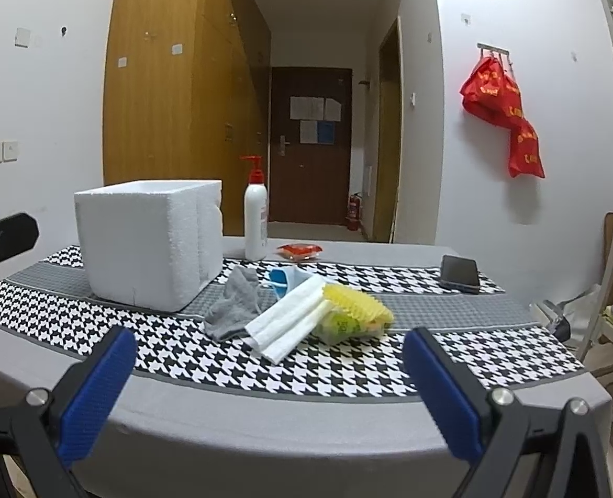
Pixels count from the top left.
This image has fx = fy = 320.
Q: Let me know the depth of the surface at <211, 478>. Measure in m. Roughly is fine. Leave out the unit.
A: 0.21
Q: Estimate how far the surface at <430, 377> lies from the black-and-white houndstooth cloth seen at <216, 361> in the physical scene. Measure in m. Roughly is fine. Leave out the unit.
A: 0.27
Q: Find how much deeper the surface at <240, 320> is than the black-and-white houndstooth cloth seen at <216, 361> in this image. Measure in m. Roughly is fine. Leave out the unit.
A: 0.05
